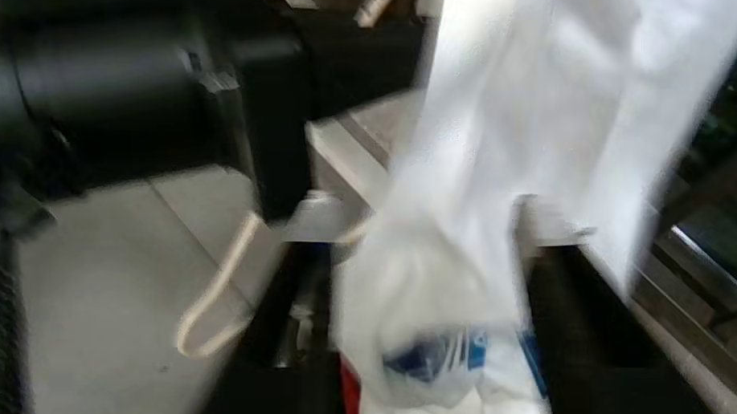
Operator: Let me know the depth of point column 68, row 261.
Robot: ~845 mm
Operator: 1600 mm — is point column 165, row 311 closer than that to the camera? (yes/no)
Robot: yes
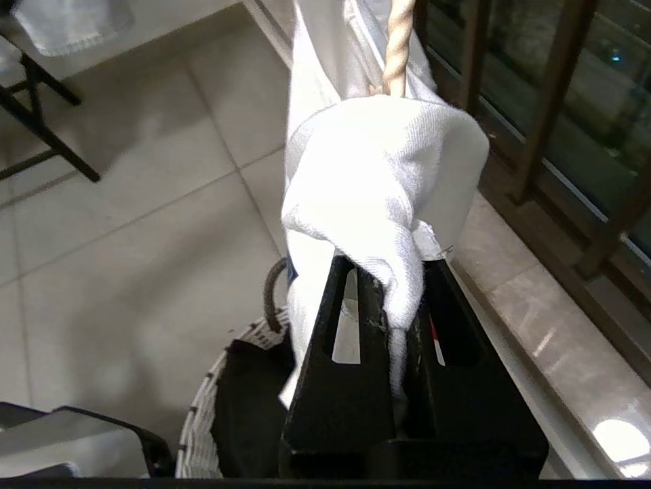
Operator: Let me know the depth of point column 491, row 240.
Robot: ~623 mm
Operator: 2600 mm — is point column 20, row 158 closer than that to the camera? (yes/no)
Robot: yes
